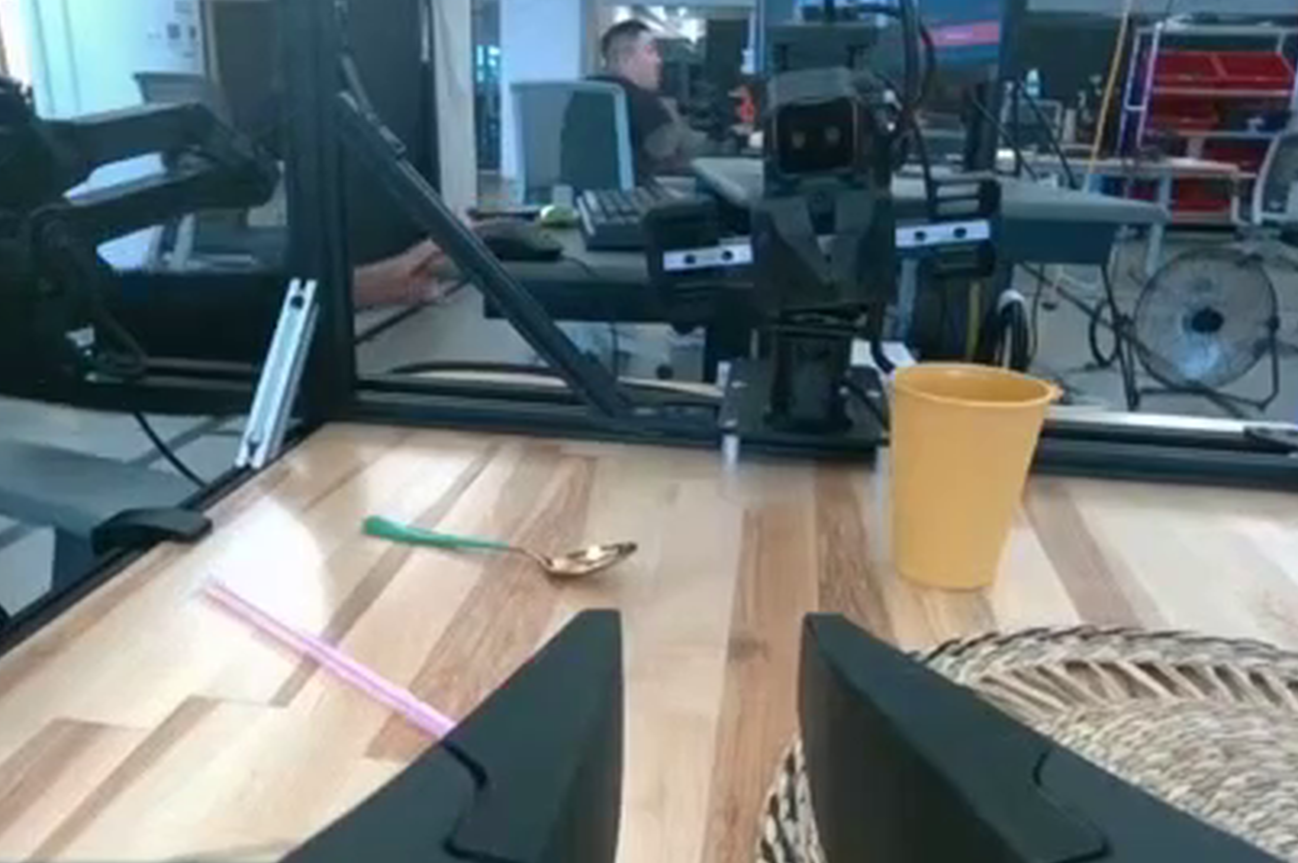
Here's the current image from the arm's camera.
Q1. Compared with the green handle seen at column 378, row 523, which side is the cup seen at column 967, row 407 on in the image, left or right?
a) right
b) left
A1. a)

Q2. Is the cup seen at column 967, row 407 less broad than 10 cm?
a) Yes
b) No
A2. a)

